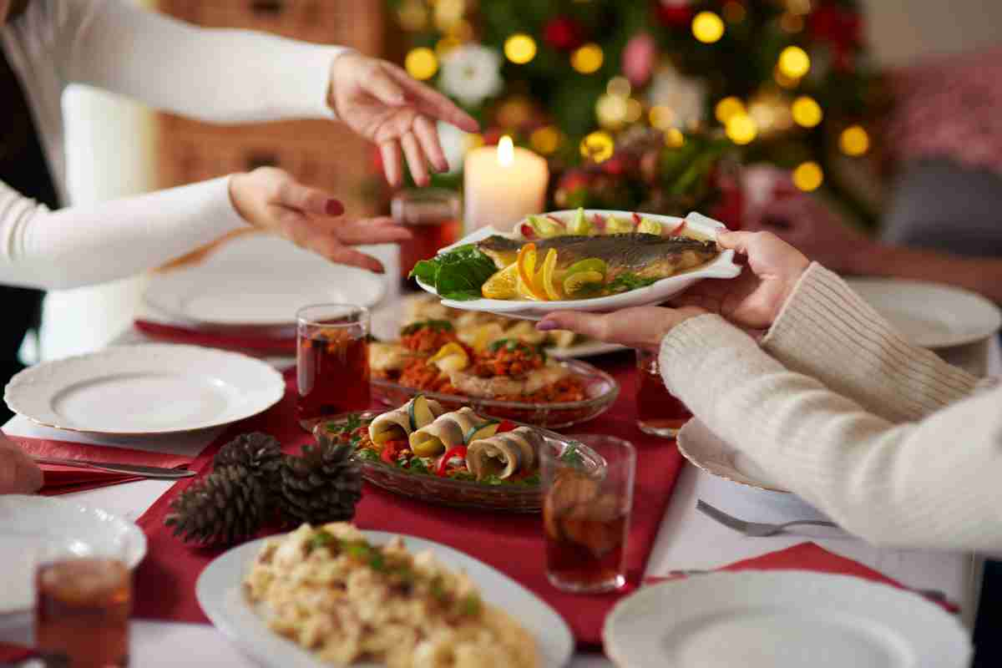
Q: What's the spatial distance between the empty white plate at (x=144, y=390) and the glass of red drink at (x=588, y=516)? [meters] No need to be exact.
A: 0.6 meters
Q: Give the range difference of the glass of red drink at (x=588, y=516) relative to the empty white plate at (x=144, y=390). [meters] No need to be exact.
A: -0.4 meters
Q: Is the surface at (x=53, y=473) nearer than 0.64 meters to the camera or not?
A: No
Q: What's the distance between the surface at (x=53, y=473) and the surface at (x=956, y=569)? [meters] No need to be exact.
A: 0.7 meters
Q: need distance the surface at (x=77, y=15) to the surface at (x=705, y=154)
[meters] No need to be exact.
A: 0.8 meters
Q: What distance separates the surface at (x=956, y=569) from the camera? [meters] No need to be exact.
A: 1.4 meters
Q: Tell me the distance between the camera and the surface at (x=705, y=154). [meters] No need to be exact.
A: 2.2 meters
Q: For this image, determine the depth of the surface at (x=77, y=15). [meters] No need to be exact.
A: 2.2 meters
